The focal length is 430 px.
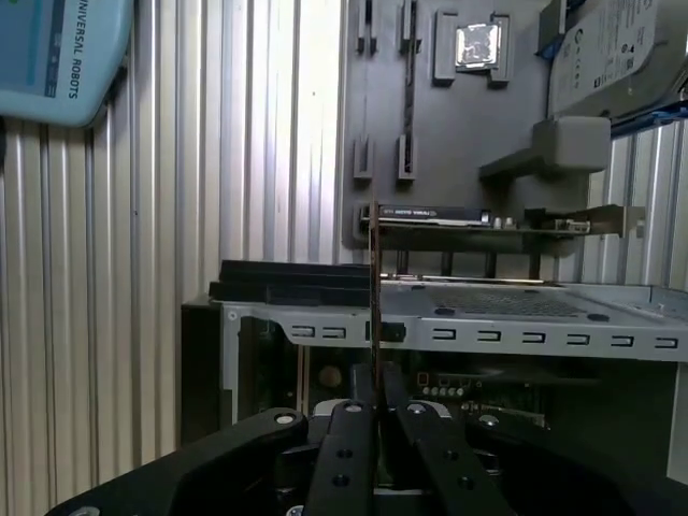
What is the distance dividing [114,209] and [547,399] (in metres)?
0.412

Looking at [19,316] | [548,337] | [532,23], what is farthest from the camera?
[19,316]

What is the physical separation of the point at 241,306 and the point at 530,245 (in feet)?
0.889

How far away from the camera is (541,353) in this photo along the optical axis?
20.8 centimetres

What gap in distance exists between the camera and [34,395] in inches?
15.26

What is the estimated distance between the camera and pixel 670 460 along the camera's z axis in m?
0.229

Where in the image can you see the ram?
[373, 291]

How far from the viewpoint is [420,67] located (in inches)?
13.90

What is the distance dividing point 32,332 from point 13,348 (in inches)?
0.95

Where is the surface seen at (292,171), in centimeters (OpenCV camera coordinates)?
(-4.5, -8.0, 36.9)

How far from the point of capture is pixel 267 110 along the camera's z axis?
0.364 meters

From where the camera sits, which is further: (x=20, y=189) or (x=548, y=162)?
(x=20, y=189)

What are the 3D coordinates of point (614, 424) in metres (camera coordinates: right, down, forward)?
(0.177, 0.106, 0.276)

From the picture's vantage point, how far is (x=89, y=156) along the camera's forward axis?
36.9 cm

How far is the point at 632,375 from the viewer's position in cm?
26.0

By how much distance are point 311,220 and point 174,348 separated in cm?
16.9

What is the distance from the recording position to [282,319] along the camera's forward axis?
0.206m

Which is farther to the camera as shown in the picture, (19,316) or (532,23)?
(19,316)
